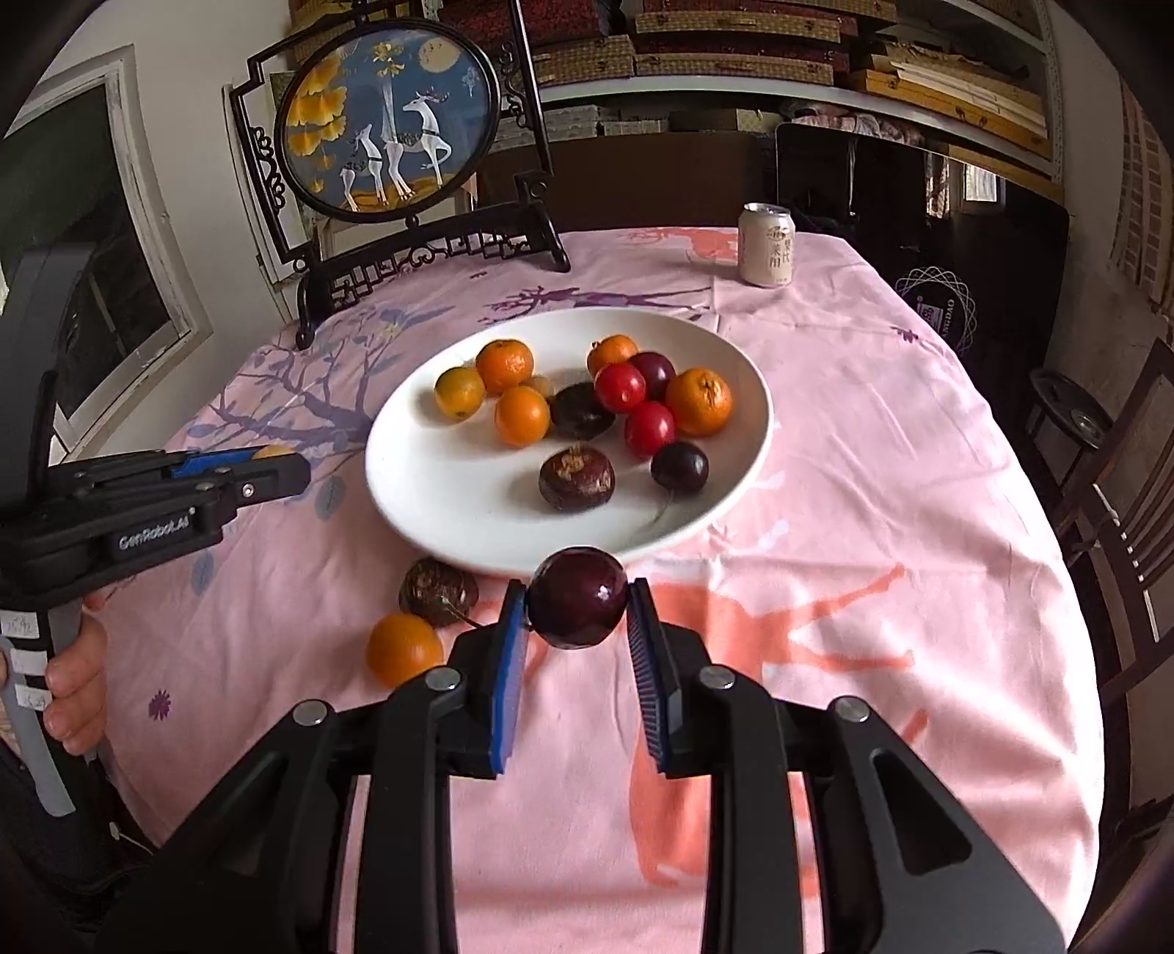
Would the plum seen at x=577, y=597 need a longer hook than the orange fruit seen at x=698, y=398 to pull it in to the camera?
No

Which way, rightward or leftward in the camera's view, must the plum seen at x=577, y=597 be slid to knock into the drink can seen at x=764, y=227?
Rightward

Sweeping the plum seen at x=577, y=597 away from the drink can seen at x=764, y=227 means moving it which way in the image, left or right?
Left

